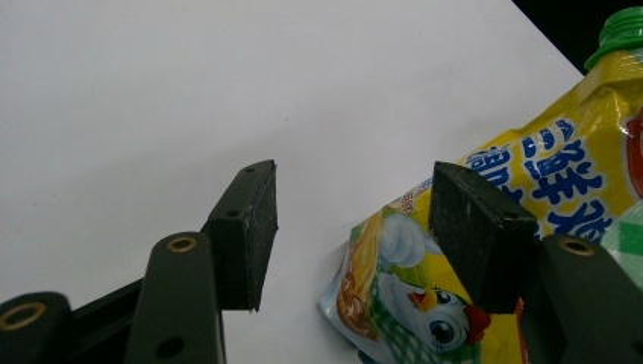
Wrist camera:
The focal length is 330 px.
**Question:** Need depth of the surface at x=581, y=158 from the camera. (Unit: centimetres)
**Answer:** 12.2 centimetres

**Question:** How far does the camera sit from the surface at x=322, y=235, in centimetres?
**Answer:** 23.5 centimetres

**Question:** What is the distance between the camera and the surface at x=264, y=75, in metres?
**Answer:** 0.282 metres

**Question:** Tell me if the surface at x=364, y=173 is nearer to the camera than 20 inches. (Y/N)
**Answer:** Y

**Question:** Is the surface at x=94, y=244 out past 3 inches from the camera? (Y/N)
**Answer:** Y

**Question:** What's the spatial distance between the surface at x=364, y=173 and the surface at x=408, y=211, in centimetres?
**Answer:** 11.1 centimetres

